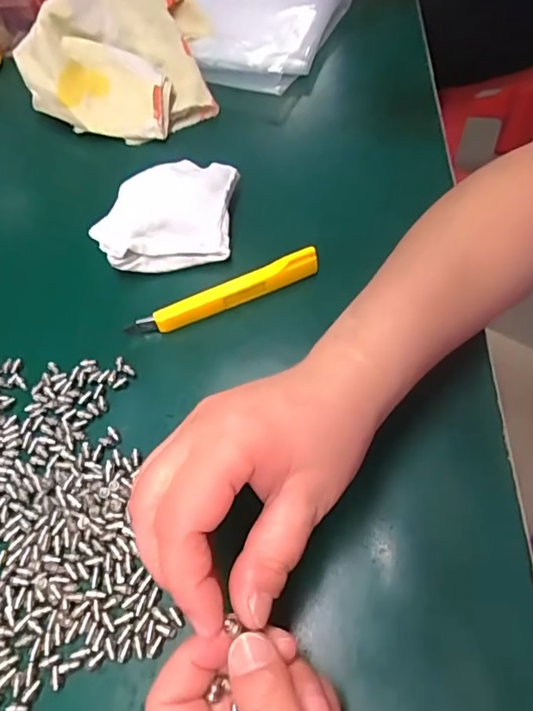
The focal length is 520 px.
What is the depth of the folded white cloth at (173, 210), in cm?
38.6
